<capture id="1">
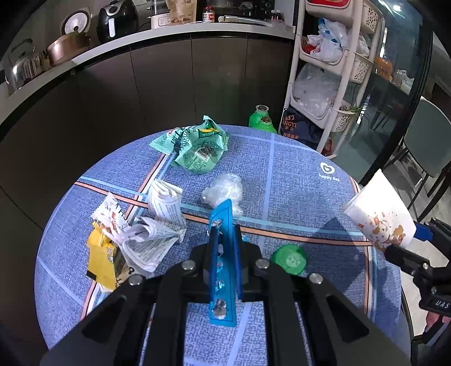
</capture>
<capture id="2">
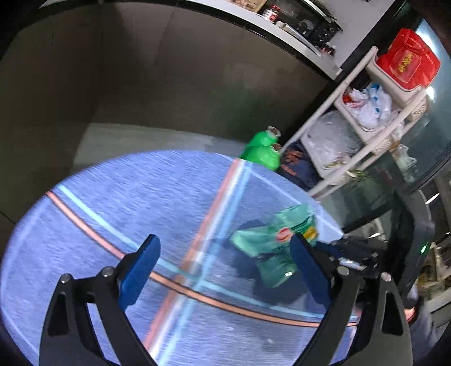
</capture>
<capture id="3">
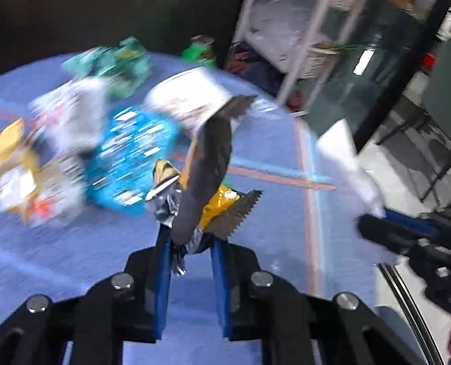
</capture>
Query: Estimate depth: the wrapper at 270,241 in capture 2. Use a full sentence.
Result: The camera's distance to the wrapper at 270,241 in capture 2 comes out to 13.6 cm.
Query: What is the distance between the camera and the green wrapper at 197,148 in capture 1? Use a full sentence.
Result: Measured from the camera, the green wrapper at 197,148 in capture 1 is 24.1 cm away.
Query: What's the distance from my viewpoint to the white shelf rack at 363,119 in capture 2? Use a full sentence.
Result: Along the camera's viewing axis, the white shelf rack at 363,119 in capture 2 is 52.0 cm out.
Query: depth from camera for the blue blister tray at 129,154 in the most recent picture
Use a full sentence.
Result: From the look of it, the blue blister tray at 129,154 in the most recent picture is 25.1 cm from the camera.
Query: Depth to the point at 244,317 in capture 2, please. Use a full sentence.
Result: The camera's distance to the point at 244,317 in capture 2 comes out to 12.7 cm.
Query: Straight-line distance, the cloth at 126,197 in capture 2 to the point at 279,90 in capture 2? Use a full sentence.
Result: The point at 279,90 in capture 2 lies at a distance from the cloth at 126,197 in capture 2 of about 96.0 cm.
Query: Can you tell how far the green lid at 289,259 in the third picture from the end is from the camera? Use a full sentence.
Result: The z-distance from the camera to the green lid at 289,259 in the third picture from the end is 16.2 cm.
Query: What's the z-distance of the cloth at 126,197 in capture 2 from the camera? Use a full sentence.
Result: The cloth at 126,197 in capture 2 has a depth from the camera of 13.7 cm.
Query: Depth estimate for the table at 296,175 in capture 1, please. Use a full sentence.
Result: The camera is separated from the table at 296,175 in capture 1 by 24.7 cm.
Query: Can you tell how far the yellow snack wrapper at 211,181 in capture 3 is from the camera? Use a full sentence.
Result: The distance between the lens and the yellow snack wrapper at 211,181 in capture 3 is 8.2 cm.
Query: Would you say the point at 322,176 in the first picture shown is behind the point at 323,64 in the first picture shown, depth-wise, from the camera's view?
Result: no
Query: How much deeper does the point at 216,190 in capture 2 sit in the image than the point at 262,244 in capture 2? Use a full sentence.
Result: The front-to-back separation from the point at 262,244 in capture 2 back to the point at 216,190 in capture 2 is 5.0 cm.
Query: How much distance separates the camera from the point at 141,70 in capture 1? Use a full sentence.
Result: In camera coordinates, the point at 141,70 in capture 1 has a depth of 64.4 cm.
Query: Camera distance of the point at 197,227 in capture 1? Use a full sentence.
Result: The camera sees the point at 197,227 in capture 1 at a depth of 19.4 cm.
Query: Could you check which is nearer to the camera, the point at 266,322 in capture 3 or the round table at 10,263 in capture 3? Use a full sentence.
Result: Comparing the point at 266,322 in capture 3 with the round table at 10,263 in capture 3, the nearer to the camera is the point at 266,322 in capture 3.
